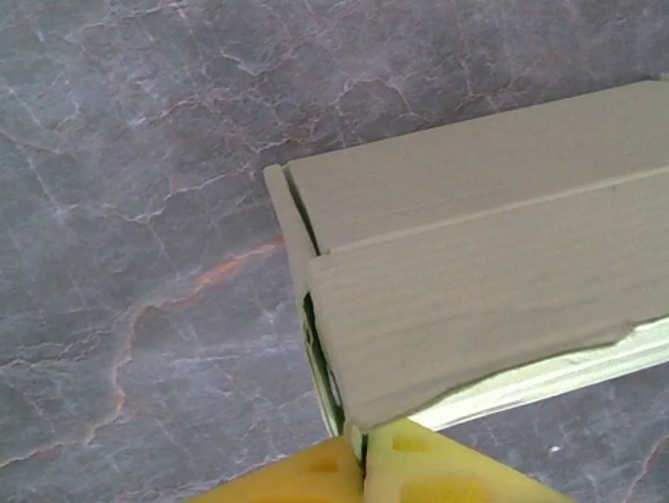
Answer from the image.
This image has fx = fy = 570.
For the spot at (x=419, y=353) and the spot at (x=214, y=405), which is farther from the camera?
A: the spot at (x=419, y=353)
B: the spot at (x=214, y=405)
Answer: B: the spot at (x=214, y=405)
From where this photo was taken, how far away is the spot at (x=448, y=317)?
A: 9 cm
B: 15 cm
Answer: A: 9 cm
How far would I have to move to get from the spot at (x=353, y=164) to the spot at (x=635, y=302) in a straight line?
A: 15 cm
B: 22 cm
C: 10 cm
D: 7 cm
Answer: C: 10 cm
Between the spot at (x=448, y=317) and the spot at (x=214, y=405), how far is it?
A: 15 cm
B: 50 cm
C: 28 cm
Answer: A: 15 cm
